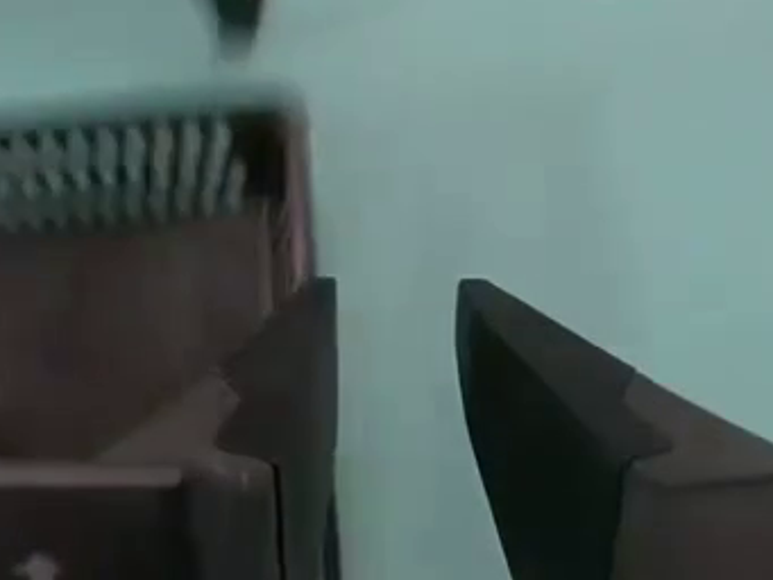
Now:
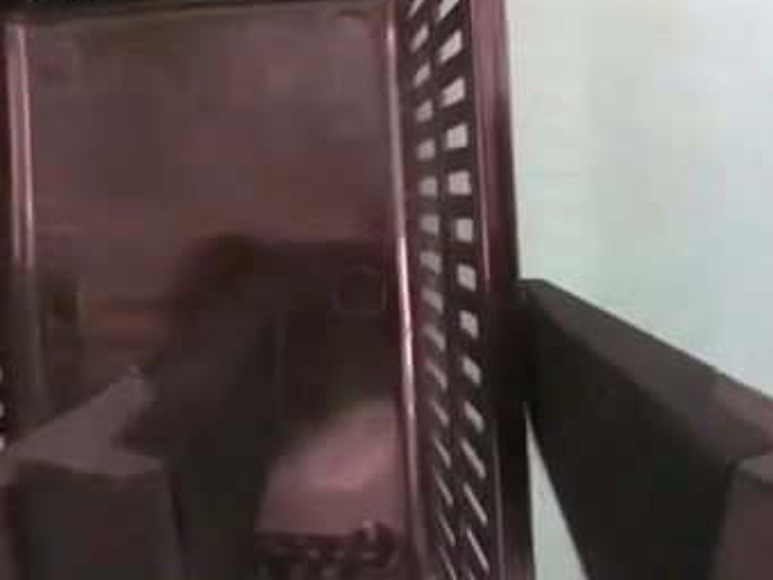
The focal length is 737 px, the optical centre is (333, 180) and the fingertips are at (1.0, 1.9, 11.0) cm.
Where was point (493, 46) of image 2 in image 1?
[306, 256]
